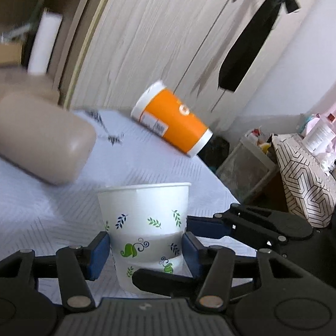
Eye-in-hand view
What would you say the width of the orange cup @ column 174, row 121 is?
0.071 m.
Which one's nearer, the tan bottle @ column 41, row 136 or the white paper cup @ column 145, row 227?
The white paper cup.
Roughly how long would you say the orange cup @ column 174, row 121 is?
0.137 m.
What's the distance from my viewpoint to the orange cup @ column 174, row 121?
0.368 m.
